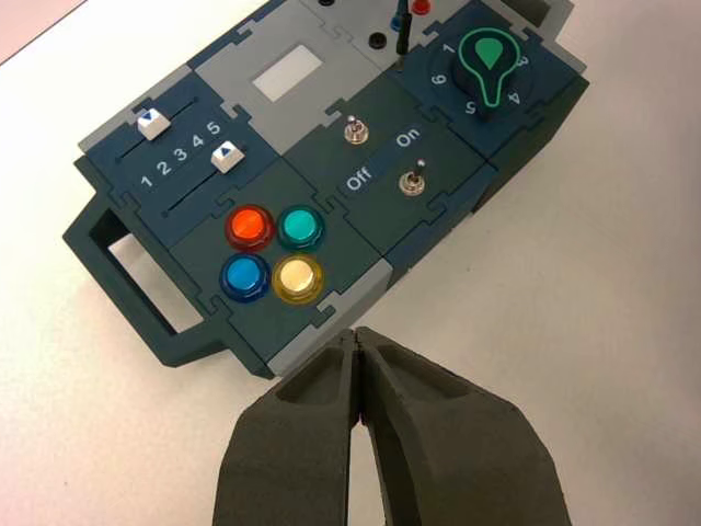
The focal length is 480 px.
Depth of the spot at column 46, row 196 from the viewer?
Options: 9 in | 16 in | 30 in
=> 16 in
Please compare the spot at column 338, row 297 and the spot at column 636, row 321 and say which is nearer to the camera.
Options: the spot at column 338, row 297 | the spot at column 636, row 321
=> the spot at column 338, row 297
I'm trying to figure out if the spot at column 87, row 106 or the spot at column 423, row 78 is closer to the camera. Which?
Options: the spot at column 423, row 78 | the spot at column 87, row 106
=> the spot at column 423, row 78
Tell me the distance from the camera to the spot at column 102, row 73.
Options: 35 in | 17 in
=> 17 in
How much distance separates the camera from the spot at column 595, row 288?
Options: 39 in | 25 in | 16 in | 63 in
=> 16 in
